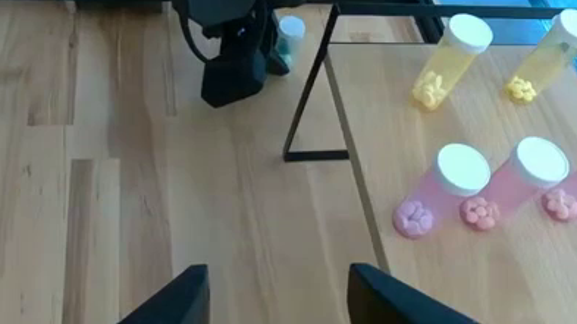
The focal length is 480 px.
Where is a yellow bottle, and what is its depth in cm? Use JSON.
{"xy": [573, 34], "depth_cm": 29.2}
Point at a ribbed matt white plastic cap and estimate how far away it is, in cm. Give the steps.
Location: (541, 162)
Edges: (519, 142), (559, 181)
Span in the image = √((559 − 519)² + (181 − 142)²) = 56 px
True span ≈ 2.6 cm
Depth = focal length × true span / span in the image = 480 × 2.6 / 56 = 22.3 cm
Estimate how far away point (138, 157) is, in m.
0.448
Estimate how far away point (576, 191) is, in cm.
28.3
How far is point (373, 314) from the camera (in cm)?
9.0
